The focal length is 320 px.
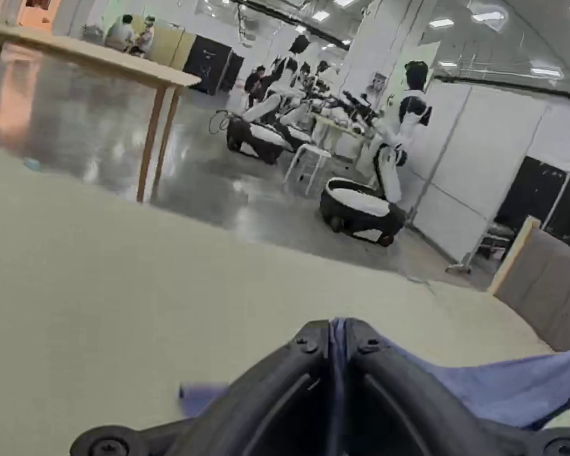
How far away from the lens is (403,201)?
3626 mm

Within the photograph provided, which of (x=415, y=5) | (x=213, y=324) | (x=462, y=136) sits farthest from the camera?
(x=415, y=5)

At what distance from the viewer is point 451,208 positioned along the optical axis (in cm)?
288.3

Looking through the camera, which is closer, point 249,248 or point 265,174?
point 249,248

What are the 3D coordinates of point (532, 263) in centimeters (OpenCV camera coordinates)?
(95.4, 17.5, 97.7)

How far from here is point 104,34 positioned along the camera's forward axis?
4.989 metres

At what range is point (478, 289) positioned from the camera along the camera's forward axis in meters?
2.461

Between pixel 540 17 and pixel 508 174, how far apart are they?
5998 millimetres

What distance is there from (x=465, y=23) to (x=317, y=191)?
6.721m

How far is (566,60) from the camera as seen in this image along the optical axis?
511.4 centimetres

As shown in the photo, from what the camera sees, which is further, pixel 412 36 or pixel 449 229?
pixel 412 36

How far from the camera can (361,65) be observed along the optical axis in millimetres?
5142

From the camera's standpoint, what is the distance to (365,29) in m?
4.975

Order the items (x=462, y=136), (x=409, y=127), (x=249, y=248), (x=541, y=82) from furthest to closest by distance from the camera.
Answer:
(x=541, y=82) > (x=462, y=136) > (x=409, y=127) > (x=249, y=248)

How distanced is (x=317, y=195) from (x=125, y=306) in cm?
290.9

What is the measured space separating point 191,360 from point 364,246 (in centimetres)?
215.8

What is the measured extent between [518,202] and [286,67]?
3.611 m

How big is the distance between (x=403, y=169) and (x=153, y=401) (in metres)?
3.898

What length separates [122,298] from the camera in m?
0.525

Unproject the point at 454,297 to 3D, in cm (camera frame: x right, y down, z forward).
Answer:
(60.1, 26.9, 102.2)

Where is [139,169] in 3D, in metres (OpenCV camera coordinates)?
(-1.129, -0.415, 2.259)

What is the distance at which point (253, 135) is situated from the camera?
135.63 inches

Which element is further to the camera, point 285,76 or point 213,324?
point 285,76
